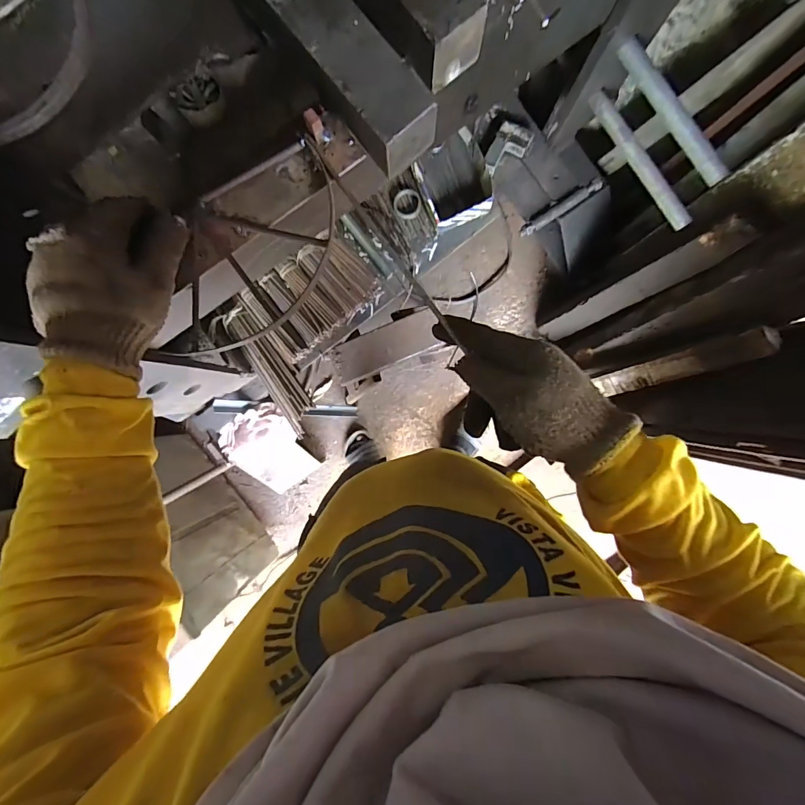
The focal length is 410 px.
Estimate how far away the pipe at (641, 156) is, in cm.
67.0
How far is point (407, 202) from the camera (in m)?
0.901
